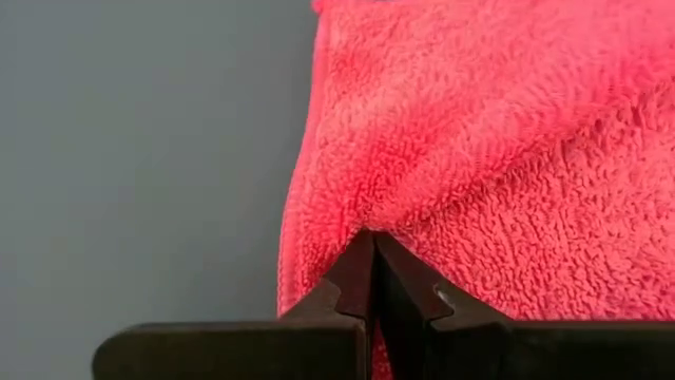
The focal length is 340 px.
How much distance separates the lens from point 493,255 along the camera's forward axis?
0.329 feet

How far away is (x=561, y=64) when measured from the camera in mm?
98

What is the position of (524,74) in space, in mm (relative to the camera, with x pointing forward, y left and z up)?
(100, -54, 35)

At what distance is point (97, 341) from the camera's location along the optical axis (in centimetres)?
11.0

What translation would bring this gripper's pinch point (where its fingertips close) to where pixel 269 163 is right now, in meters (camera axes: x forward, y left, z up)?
(0.001, 0.033, 0.029)

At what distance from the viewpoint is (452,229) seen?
0.103 m

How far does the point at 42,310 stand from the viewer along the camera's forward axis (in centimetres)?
11.1

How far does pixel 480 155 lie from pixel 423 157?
0.053 feet

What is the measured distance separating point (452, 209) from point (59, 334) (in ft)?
0.435

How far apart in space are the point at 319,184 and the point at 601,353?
7.6 centimetres

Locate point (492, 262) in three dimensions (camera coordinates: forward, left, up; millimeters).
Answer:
(100, -45, -20)

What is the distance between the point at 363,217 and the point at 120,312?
0.085 m

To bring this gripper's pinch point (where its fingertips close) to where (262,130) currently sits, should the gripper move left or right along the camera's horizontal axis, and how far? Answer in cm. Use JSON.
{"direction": "left", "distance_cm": 3.6}

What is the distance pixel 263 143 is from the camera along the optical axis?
0.111 meters

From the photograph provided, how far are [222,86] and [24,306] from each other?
98 mm

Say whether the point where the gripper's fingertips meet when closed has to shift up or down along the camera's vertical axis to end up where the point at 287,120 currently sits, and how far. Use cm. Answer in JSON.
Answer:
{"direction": "up", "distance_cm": 4.3}

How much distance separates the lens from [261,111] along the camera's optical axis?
0.112 m

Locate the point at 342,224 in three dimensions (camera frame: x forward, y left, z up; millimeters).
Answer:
(102, -1, -9)

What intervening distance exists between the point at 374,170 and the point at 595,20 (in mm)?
78

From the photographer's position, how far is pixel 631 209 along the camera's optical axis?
3.92 inches

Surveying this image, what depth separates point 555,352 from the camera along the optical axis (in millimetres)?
36

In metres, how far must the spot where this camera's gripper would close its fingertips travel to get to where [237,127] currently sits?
0.060
